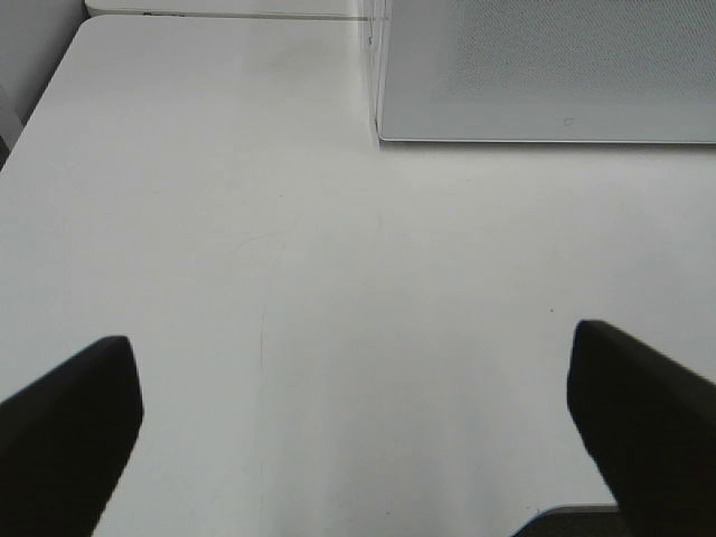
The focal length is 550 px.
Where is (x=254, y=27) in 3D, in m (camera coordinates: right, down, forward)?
(-0.125, -0.268, 0.686)

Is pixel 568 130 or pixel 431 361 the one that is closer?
pixel 431 361

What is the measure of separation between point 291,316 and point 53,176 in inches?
10.69

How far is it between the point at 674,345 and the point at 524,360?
0.114 meters

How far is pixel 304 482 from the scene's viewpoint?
341mm

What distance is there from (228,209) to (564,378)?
0.993ft

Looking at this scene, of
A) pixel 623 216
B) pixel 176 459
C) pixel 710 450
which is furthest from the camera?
pixel 623 216

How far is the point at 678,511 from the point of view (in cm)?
8.7

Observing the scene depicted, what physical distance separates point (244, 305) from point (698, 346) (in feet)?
1.110

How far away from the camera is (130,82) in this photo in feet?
1.991

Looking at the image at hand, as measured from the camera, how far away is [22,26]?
0.593m

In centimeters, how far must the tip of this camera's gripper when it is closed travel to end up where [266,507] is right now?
25.1

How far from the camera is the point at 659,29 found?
456mm

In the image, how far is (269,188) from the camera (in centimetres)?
50.5

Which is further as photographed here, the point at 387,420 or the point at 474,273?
the point at 474,273

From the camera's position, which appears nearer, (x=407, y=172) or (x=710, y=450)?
(x=710, y=450)

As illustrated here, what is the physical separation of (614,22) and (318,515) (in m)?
0.429

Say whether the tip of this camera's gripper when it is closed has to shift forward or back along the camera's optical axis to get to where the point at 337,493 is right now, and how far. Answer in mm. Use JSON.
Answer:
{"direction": "forward", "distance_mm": 217}

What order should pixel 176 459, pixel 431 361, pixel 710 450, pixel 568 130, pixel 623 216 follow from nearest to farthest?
pixel 710 450 → pixel 176 459 → pixel 431 361 → pixel 623 216 → pixel 568 130

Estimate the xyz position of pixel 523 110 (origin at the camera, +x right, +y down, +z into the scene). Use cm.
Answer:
(15.5, -12.4, 51.5)

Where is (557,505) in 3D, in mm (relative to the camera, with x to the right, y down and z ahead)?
(122, 158, 336)

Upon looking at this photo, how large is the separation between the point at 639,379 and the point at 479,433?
0.287 metres

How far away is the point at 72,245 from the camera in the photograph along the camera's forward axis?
457 mm

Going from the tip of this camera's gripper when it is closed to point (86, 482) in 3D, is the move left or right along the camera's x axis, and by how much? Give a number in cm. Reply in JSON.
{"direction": "left", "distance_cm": 4.8}

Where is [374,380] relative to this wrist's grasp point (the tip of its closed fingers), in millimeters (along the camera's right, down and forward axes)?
(13, 64, 265)

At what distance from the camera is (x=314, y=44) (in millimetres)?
664

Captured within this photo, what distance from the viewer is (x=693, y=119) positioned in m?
0.526
